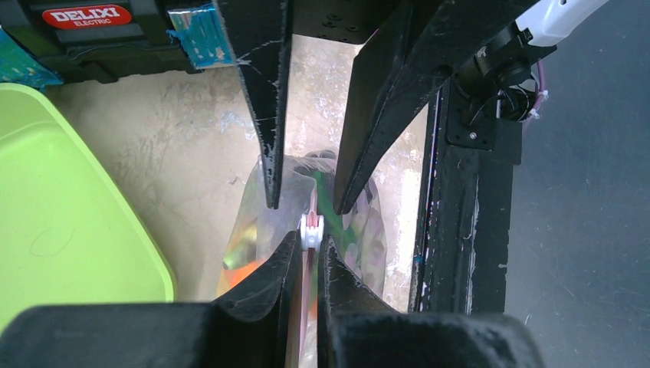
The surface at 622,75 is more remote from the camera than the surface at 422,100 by 0.400 meters.
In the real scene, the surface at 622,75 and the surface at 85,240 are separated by 0.809 meters, point to point.
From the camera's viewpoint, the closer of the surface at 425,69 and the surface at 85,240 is the surface at 425,69.
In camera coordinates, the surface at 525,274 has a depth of 0.442 meters.
